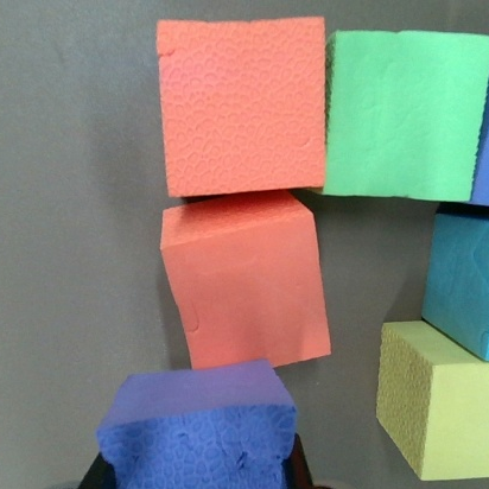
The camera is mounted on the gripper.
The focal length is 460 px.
- Moving your eyes upward from the bottom of the picture, which do you hit first: the orange cube at (240, 254) or the green cube at (406, 91)?
= the orange cube
- For someone facing the camera, would it be right to tell them the green cube at (406, 91) is on their left compared to the orange cube at (240, 254)?
= yes
- If the robot finishes with the green cube at (406, 91) and moves on to the orange cube at (240, 254), is its sideways motion in the image to the left or right?
= left
